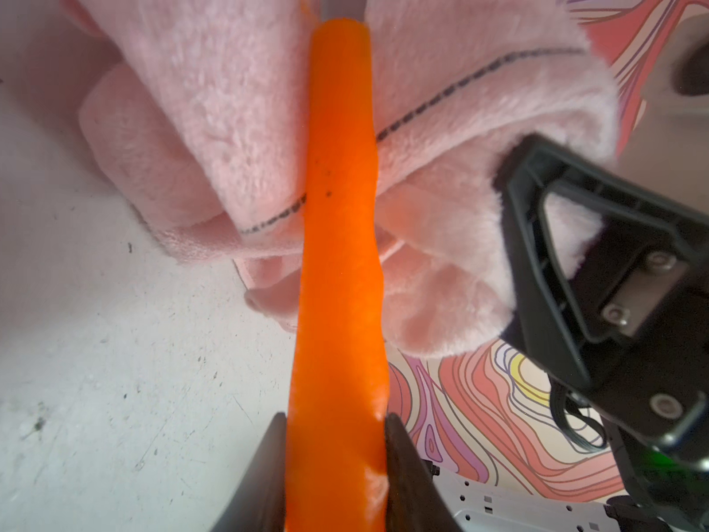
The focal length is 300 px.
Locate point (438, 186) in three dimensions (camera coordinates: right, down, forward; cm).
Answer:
(2.4, -2.2, 8.8)

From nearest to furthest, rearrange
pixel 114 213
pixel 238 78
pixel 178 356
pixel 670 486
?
pixel 238 78 < pixel 114 213 < pixel 178 356 < pixel 670 486

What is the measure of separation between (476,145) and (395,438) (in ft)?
0.239

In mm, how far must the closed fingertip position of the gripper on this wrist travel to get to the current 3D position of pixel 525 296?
75

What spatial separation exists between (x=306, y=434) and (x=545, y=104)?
97mm

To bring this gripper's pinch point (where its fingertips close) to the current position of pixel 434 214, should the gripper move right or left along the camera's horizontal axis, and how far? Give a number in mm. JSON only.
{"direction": "right", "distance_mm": 31}

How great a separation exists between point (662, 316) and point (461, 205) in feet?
0.264

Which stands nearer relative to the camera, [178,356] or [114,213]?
[114,213]

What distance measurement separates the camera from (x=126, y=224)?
11.8 centimetres

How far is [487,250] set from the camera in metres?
0.092

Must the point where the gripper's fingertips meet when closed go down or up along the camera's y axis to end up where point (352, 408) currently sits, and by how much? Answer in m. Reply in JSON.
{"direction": "up", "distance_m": 0.019}

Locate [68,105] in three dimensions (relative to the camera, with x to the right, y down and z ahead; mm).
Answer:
(-99, -52, 93)

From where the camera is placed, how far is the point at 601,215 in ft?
0.343

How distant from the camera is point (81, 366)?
106 mm

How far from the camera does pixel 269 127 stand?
0.077 meters

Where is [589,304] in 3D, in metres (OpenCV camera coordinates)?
(0.081, 0.013, 0.111)

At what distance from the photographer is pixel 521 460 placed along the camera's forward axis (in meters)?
0.696

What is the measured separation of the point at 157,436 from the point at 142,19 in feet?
0.536

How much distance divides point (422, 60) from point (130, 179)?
10.3 centimetres

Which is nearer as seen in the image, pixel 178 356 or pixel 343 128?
pixel 343 128

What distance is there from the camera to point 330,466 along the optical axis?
0.064 metres

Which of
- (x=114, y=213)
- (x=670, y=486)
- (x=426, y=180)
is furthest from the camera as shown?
(x=670, y=486)

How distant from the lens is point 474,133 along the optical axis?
0.082m

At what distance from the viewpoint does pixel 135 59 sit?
0.059m

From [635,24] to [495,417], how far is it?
752mm

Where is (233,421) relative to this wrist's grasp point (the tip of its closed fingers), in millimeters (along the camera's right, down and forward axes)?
(-77, 53, 107)
